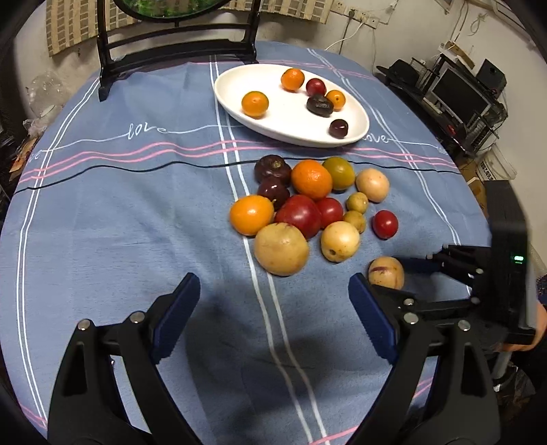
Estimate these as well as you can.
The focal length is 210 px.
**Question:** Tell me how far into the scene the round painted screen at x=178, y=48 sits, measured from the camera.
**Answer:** 0.317 meters

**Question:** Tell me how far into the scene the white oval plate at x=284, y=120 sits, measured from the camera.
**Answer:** 0.286 meters

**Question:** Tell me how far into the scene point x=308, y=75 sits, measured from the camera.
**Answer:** 0.355 meters

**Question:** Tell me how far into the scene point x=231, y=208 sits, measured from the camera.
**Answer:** 0.181 meters

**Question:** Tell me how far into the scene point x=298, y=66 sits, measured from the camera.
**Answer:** 0.415 meters

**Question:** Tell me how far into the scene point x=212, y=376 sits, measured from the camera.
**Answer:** 0.120 meters

